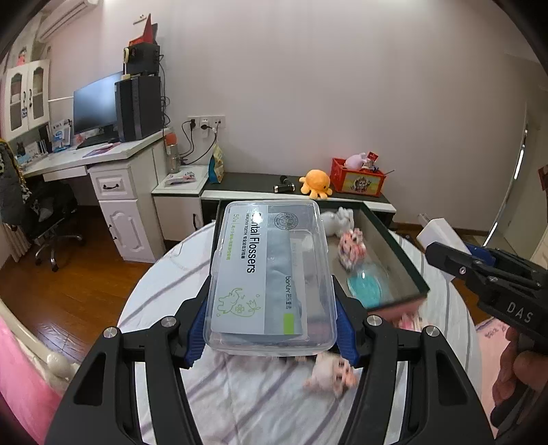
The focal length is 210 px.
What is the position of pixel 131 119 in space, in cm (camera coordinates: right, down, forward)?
(-74.0, -56.7, 84.9)

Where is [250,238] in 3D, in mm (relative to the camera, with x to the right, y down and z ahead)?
(-9, 7, 110)

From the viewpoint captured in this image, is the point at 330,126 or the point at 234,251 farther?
the point at 330,126

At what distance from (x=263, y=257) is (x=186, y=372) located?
0.586ft

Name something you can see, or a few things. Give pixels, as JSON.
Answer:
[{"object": "clear floss box", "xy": [270, 270]}]

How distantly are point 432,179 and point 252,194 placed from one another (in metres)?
1.570

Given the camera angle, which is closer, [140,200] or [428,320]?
[428,320]

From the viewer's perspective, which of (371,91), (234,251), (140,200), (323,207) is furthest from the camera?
(371,91)

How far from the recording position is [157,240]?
3.879ft

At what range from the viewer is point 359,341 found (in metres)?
0.065

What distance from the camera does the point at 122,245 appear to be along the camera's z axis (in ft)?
3.565

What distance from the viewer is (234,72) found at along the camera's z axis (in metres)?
1.019

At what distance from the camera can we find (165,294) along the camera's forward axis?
253 mm

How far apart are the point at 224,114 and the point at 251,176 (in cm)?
44.9

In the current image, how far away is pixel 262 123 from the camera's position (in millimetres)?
1222

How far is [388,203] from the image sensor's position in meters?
1.209

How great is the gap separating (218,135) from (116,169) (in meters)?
0.688

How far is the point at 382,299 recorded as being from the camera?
0.265m
